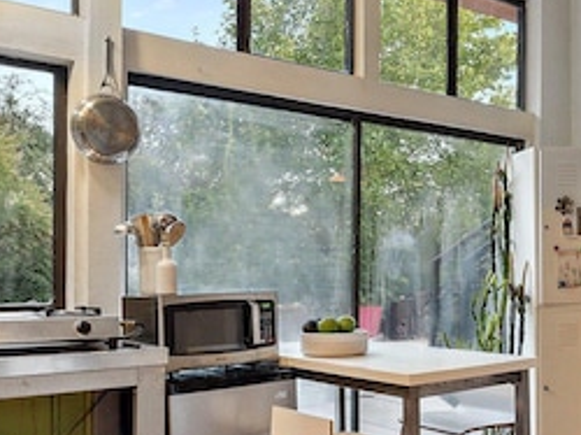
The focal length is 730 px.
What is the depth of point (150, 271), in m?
2.816
